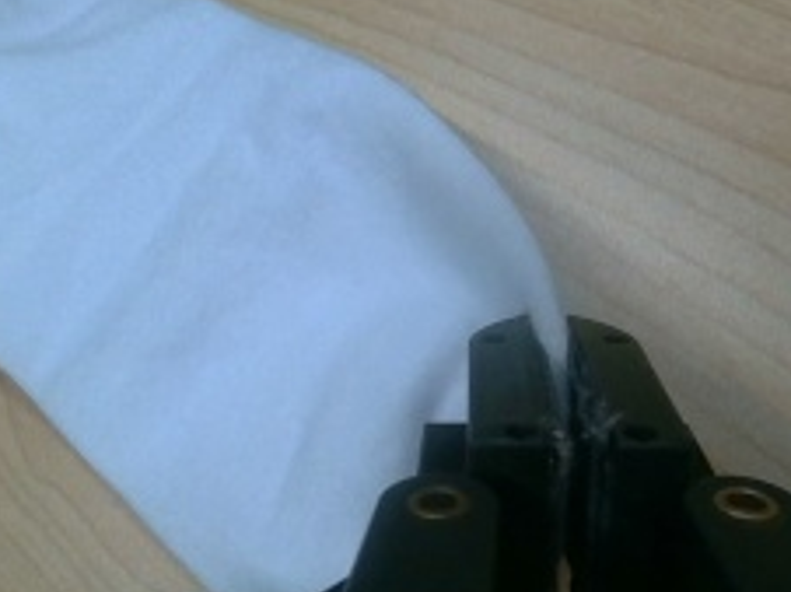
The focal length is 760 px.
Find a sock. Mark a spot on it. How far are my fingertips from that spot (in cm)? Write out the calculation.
Where the fingertips would meet: pixel (531, 394), depth ~ 11.2 cm
Sock: pixel (176, 204), depth ~ 15.1 cm
Forward = object depth - fingertip depth = 15.1 - 11.2 = 3.9 cm
Right of the fingertips ~ -6.7 cm
Down from the fingertips ~ -3.5 cm
Distance = sqrt(forward**2 + right**2 + down**2) = sqrt(3.9**2 + (-6.7)**2 + (-3.5)**2) = 8.5 cm
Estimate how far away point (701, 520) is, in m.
0.069
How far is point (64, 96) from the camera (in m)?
0.170
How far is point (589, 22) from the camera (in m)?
0.151
